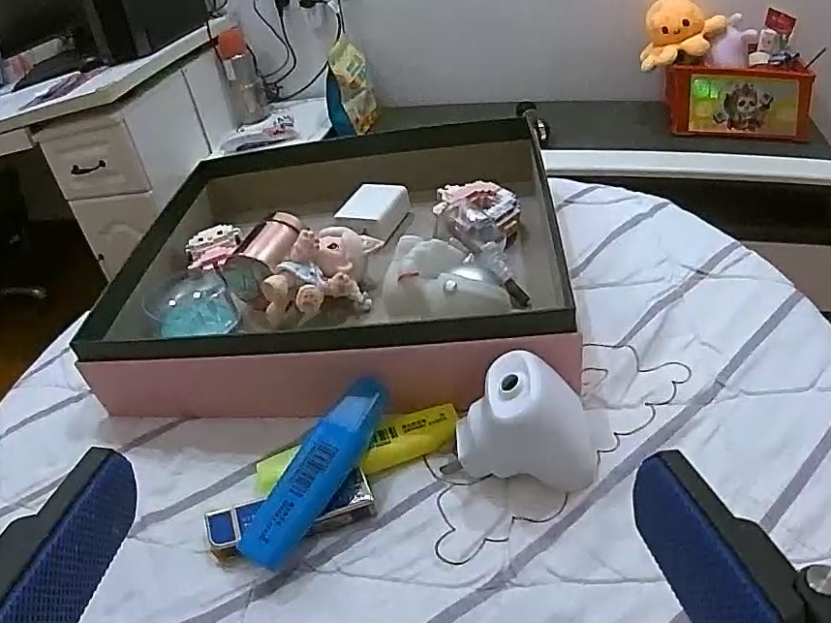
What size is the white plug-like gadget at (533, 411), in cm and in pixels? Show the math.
Physical size ≈ 5.2 cm
Edges: (523, 477), (542, 359)
Apparent size = √((542 − 523)² + (477 − 359)²) = 120 px
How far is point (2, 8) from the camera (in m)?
1.476
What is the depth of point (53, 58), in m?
1.617
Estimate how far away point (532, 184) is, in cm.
45.1
